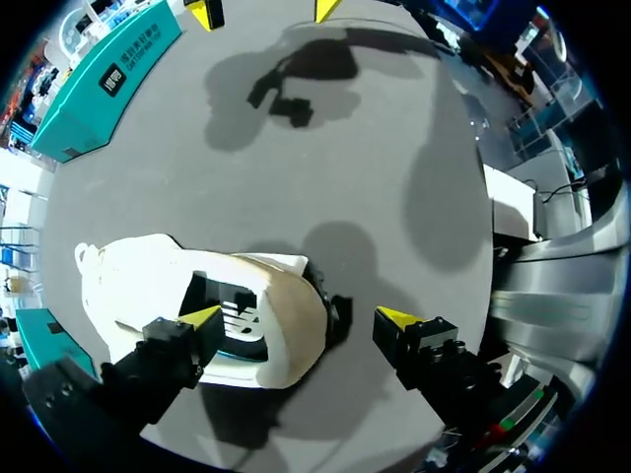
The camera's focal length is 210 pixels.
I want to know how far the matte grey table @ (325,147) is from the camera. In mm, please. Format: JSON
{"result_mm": 209}
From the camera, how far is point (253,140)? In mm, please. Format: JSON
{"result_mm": 210}
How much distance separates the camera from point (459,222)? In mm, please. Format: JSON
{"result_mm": 199}
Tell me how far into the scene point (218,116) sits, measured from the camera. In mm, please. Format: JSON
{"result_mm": 215}
